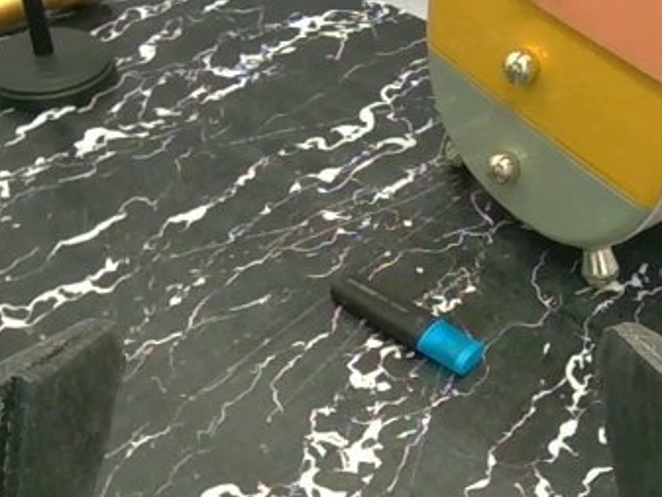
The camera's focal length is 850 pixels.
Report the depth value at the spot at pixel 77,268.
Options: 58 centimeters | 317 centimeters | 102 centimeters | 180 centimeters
58 centimeters

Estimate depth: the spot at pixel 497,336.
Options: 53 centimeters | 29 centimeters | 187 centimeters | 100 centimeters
53 centimeters

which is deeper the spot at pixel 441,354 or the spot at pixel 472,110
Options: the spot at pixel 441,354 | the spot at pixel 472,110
the spot at pixel 472,110

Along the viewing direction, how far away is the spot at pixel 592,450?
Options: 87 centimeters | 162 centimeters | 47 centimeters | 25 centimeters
47 centimeters

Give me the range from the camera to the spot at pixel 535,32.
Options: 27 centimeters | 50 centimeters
50 centimeters

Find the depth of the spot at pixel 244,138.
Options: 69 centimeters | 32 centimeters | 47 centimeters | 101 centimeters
69 centimeters

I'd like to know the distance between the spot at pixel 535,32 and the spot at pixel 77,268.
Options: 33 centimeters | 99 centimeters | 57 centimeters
33 centimeters

